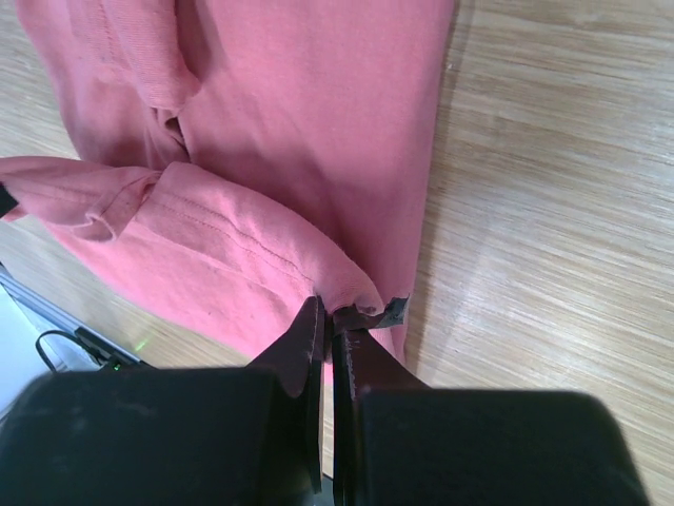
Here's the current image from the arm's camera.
shallower of the surface at <8, 190> and the surface at <532, 319>: The surface at <532, 319>.
the surface at <37, 93> or the surface at <434, 185> in front: The surface at <434, 185>.
deeper object, the surface at <105, 354> vs the surface at <622, 104>: The surface at <105, 354>.
measured distance the surface at <434, 185> to the surface at <295, 125>: 0.062 m.
distance the surface at <37, 93> to the surface at <622, 104>: 0.321 m.
